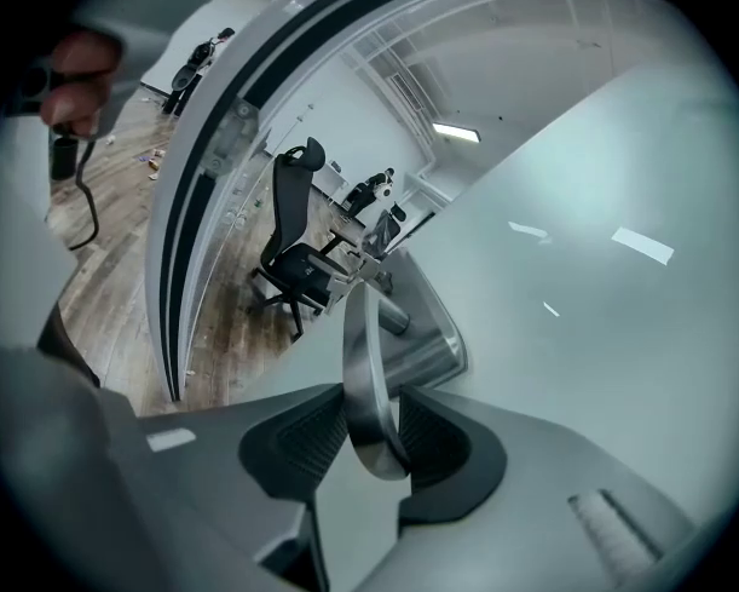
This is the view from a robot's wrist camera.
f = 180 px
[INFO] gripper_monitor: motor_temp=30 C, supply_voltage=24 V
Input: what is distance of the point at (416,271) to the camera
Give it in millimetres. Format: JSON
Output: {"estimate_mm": 167}
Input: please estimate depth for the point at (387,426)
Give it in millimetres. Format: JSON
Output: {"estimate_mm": 78}
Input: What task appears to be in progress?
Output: The gripper appears to be grasping a shiny metal fitting on a pale, glossy panel, possibly to move the panel.
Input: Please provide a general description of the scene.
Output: In the foreground, a gripper with dark ribbed pads holds a shiny metal piece beside a large, pale, glossy panel. Beyond it is a room with a wood-look floor, pale walls and dark office chairs, where other people are visible in the background. Part of a hand also appears at the upper left.
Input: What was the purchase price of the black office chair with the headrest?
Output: The purchase price of the chair cannot be determined from the photo.
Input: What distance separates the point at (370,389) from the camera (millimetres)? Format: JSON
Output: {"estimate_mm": 87}
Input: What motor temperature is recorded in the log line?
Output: The recorded motor temperature is 30 C.
